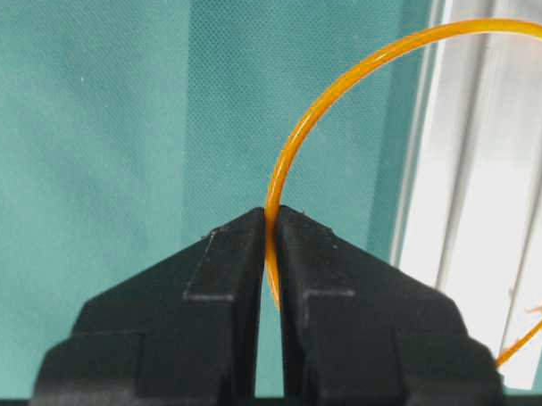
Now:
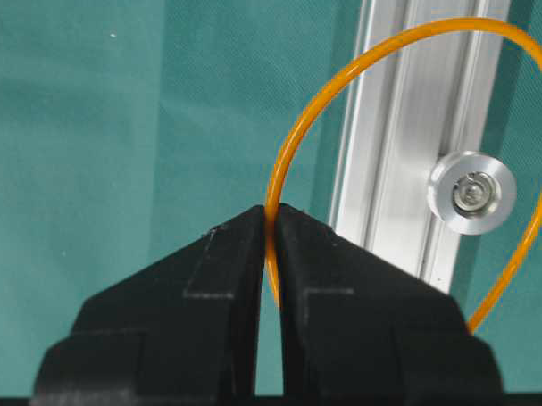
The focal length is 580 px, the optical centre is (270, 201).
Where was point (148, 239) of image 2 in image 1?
[178, 65]
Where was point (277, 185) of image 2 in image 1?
moved
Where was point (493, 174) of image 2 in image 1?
out of view
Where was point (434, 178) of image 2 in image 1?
out of view
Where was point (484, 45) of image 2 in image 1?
out of view
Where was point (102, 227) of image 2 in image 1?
[120, 51]
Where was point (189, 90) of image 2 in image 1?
out of view
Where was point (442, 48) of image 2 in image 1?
out of view
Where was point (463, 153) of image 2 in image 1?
out of view
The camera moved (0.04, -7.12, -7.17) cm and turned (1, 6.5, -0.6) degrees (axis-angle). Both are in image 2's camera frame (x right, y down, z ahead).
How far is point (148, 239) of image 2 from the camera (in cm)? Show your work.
In image 1: (178, 65)
Lens distortion: small
Without the rotation = (178, 65) rotated by (-1, -6.5, 0.6) degrees = (111, 71)
Parallax in y = 71 − 239 = -168 px
Pixels from centre = 71 − 201 = -130 px
Depth = (focal length × move down − pixels from centre × move ahead) / parallax = (580 × (-7.12) − (-130) × (-7.17)) / (-168) = (-4129.6 − 932.1) / (-168) = -5061.7 / (-168) = 30.1 cm
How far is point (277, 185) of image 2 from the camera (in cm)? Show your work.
In image 1: it moved, so can't triangulate
Estimated depth ≈ 15.7 cm
